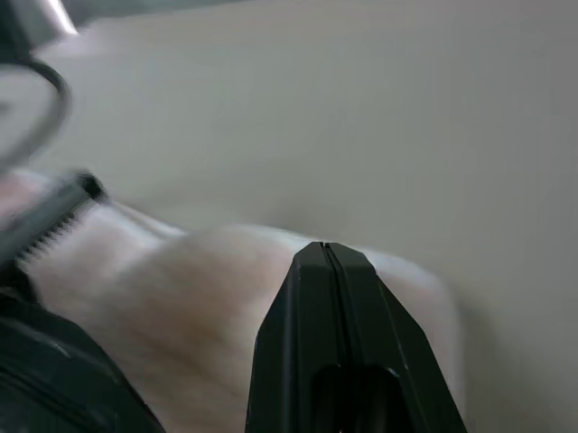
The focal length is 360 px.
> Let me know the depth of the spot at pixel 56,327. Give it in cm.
about 8.6cm
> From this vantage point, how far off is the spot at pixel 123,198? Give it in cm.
about 23.4cm
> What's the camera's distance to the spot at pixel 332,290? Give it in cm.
about 7.0cm
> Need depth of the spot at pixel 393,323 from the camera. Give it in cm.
about 6.5cm
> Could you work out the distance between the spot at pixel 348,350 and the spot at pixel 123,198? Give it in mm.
about 212mm
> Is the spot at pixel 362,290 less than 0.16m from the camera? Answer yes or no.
yes
